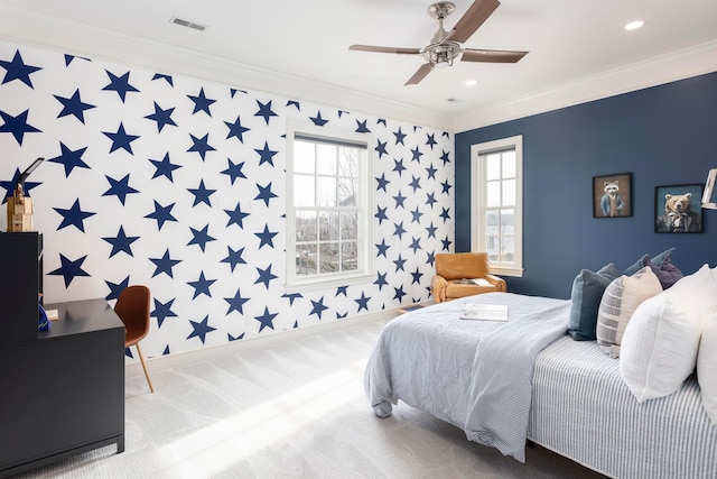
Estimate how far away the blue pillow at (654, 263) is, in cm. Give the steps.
Edges: (623, 271), (680, 272)
Real span ≈ 33.3 cm
Span in the image = √((680 − 623)² + (272 − 271)²) = 57 px
Focal length ≈ 400 px
Depth = focal length × real span / span in the image = 400 × 33.3 / 57 = 233.7 cm
